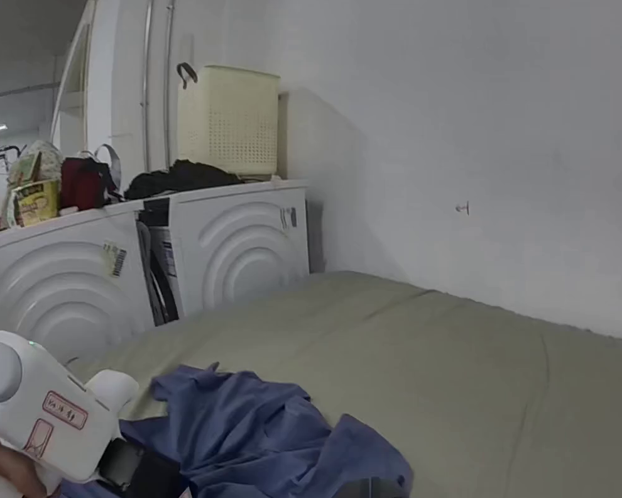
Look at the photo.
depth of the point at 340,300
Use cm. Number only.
100.0

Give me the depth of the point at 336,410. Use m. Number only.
0.504

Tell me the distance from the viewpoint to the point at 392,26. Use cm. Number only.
114.5

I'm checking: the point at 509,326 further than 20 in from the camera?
Yes

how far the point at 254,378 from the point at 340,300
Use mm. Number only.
454

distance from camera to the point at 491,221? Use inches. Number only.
38.9

